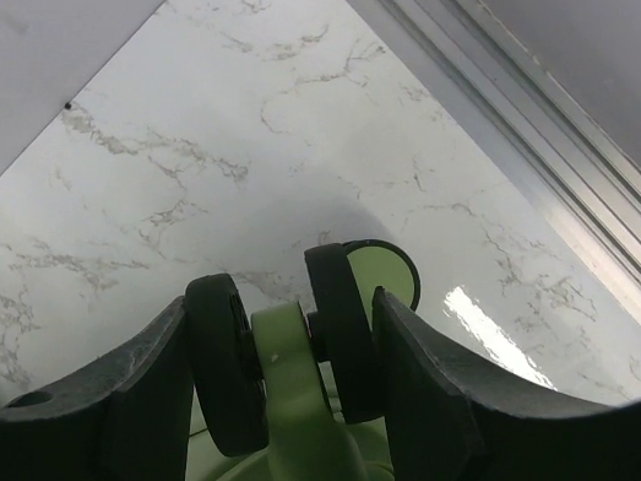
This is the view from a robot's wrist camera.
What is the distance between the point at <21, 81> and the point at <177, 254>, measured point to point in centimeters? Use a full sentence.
The real-world distance between the point at <21, 81> and the point at <177, 254> is approximately 15.0 cm.
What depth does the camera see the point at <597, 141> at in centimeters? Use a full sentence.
The distance between the lens and the point at <597, 141> is 31.8 cm.
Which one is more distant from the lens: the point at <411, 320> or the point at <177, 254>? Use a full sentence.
Between the point at <177, 254> and the point at <411, 320>, the one that lies farther from the camera is the point at <177, 254>.
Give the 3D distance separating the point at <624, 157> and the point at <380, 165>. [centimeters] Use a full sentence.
distance from the point at <624, 157> to the point at <380, 165> is roughly 15.7 cm
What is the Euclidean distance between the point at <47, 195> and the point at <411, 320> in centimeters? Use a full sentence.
Measured point to point, the point at <47, 195> and the point at <411, 320> are 33.0 cm apart.
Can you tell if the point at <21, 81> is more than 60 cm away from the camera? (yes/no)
No
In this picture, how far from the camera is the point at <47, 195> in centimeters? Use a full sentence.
The point at <47, 195> lies at roughly 34.9 cm from the camera.
